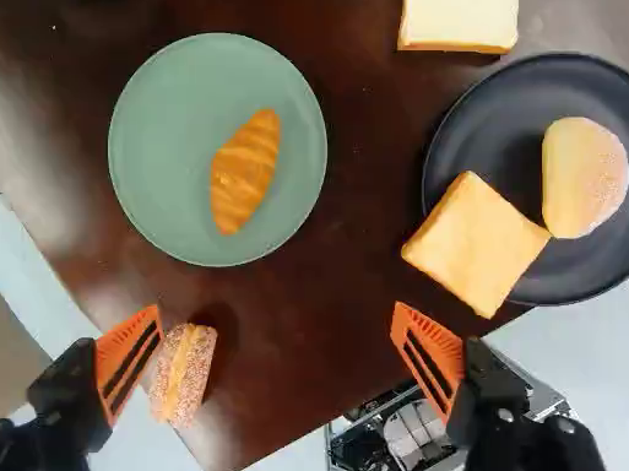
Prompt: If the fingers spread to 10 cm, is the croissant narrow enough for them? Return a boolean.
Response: true

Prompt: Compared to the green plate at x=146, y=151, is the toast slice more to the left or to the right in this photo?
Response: right

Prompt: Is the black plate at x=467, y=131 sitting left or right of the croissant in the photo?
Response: right

